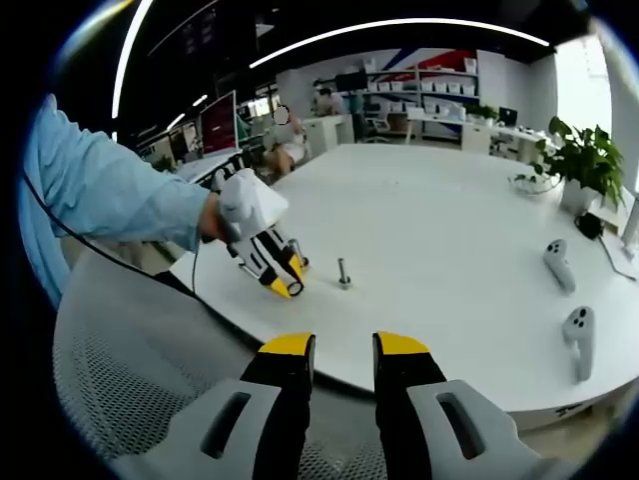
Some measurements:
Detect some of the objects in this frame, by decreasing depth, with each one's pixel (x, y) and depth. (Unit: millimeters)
- office chair: [375, 117]; 4499 mm
- white desk: [323, 134]; 3336 mm
- computer monitor: [357, 80]; 3182 mm
- white desk: [475, 138]; 2147 mm
- green potted plant: [487, 113]; 2114 mm
- computer monitor: [218, 121]; 682 mm
- white desk: [194, 171]; 677 mm
- white desk: [436, 247]; 390 mm
- metal bolt: [344, 280]; 342 mm

